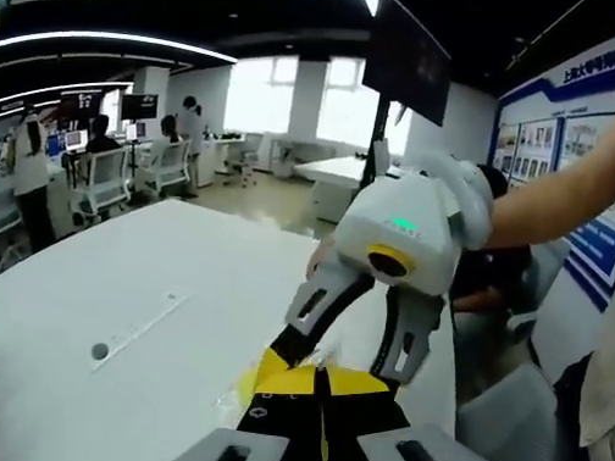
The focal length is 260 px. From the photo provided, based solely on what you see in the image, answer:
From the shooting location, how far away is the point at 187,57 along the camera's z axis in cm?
445.3

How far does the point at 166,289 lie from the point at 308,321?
48.8 cm

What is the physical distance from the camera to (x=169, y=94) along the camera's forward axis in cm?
548.4

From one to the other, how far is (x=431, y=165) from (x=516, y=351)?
7.118 feet

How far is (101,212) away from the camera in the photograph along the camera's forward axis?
1939 millimetres

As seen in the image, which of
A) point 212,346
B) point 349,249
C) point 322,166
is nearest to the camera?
point 349,249

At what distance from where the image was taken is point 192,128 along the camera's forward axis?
3.05 meters

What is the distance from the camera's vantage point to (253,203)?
3672 millimetres

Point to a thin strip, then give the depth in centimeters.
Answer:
(143, 325), 40.9 centimeters

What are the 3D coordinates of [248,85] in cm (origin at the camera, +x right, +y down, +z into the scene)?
(-130.6, -313.2, 487.9)

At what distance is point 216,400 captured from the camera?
306 millimetres

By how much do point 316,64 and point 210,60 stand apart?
8.245ft

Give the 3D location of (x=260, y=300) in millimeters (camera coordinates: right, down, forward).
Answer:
(-104, 152, 546)

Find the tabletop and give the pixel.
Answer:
[72, 306]

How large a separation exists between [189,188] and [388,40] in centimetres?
352.6

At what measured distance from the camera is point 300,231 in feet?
9.75

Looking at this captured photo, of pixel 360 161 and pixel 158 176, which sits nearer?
pixel 158 176

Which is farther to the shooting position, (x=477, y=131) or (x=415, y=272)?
(x=477, y=131)

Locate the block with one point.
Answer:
(250, 382)

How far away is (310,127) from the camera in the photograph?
475.2cm
